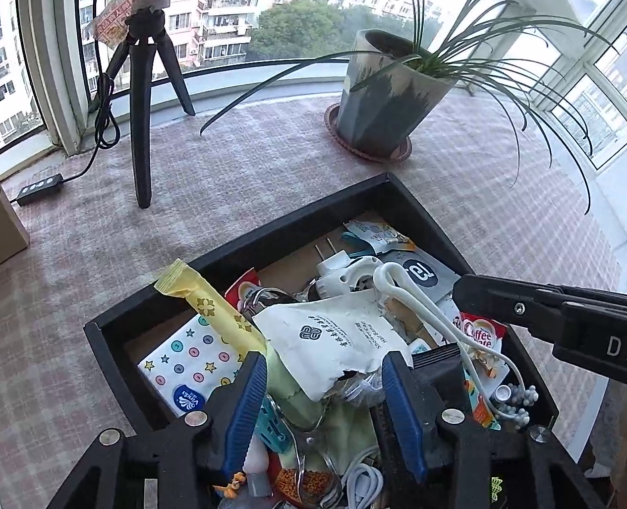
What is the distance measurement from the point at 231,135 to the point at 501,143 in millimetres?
584

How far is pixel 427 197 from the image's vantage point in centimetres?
38.3

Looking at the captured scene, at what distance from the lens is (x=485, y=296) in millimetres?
115

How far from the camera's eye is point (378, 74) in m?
0.272

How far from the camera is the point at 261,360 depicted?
0.109m

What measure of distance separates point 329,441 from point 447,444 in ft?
0.399

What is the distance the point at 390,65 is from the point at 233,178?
0.202m

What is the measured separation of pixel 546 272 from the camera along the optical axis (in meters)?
0.404

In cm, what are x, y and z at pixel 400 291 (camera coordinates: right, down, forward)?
(6.3, 2.6, 21.2)

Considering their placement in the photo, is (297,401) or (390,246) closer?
(297,401)

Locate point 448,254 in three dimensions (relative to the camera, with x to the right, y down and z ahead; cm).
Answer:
(13.5, -0.1, 28.4)

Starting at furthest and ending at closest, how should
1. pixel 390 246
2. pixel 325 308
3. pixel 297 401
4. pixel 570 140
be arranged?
pixel 570 140 > pixel 390 246 > pixel 325 308 > pixel 297 401

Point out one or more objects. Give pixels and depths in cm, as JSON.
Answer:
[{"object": "torn white shower-cap packet", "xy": [335, 339], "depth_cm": 16.9}]

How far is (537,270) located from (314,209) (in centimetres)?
38.9

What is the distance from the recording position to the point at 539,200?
509 millimetres

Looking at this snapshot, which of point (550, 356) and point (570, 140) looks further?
point (570, 140)

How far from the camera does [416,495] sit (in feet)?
0.448

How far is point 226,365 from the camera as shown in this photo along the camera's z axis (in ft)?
0.565
